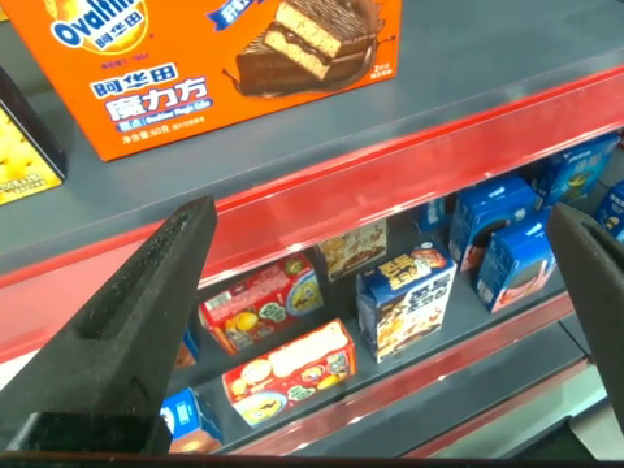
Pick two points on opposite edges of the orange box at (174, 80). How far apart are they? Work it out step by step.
Real size ≈ 15.8 cm
Opposite edges: (51, 80), (381, 80)
Apparent size = 381 - 51 = 330 px
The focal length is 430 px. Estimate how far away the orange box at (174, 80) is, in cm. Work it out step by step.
Depth = focal length * real size / apparent size = 430 * 15.8 / 330 = 20.6 cm
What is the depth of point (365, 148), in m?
0.21
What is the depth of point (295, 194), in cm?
20.2
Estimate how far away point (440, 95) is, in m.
0.23
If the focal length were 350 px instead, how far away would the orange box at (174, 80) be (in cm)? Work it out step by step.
Depth = focal length * real size / apparent size = 350 * 15.8 / 330 = 16.8 cm
